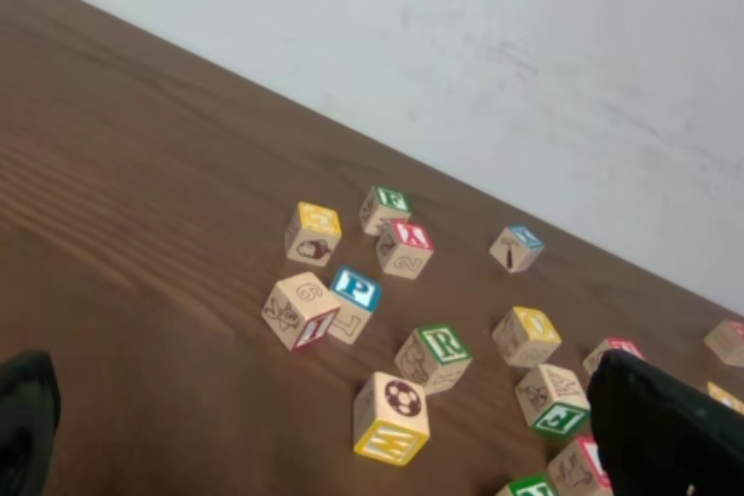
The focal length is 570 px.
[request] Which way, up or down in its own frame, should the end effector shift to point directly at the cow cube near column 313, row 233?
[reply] down
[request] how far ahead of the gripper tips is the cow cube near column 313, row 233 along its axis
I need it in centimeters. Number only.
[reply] 26.3
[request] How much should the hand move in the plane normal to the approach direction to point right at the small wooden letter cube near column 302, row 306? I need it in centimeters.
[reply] left: 1.0, then down: 13.1
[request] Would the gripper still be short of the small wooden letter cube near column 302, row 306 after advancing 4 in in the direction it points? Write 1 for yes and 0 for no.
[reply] 1
